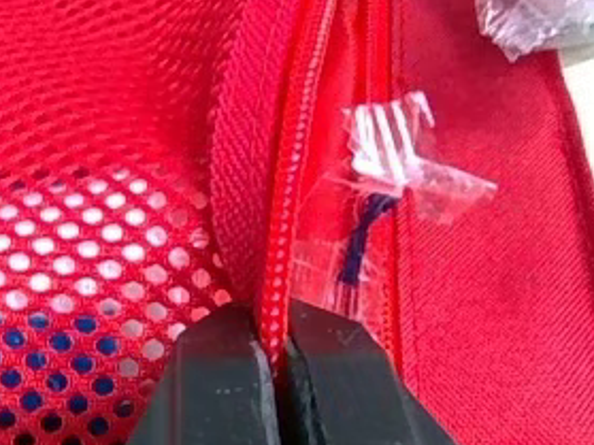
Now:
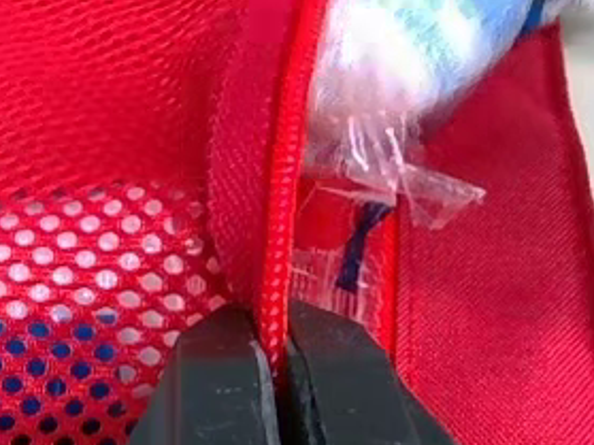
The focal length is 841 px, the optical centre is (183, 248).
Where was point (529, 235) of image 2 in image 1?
[540, 200]
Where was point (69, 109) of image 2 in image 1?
[69, 87]
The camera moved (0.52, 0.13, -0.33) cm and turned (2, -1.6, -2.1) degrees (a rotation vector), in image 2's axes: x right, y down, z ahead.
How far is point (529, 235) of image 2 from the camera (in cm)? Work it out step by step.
Match in image 1: (540, 200)
Lens distortion: small
With the camera's turn undone = (540, 200) rotated by (-2, 1.6, 2.1) degrees = (569, 243)
Parallax in x = 569 - 529 = 40 px
Pixels from centre = 569 - 183 = 386 px
Depth = (focal length * move right - pixels from centre * move ahead) / parallax = (841 * 0.52 - 386 * (-0.33)) / 40 = (437.32 - (-127.38)) / 40 = 564.7 / 40 = 14.1 cm
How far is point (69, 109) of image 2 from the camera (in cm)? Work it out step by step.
Match in image 1: (69, 87)
Lens distortion: small
With the camera's turn undone = (69, 87) rotated by (-2, 1.6, 2.1) degrees = (99, 114)
Parallax in x = 99 - 69 = 30 px
Pixels from centre = 99 - 183 = -84 px
Depth = (focal length * move right - pixels from centre * move ahead) / parallax = (841 * 0.52 - (-84) * (-0.33)) / 30 = (437.32 - 27.72) / 30 = 409.6 / 30 = 13.7 cm
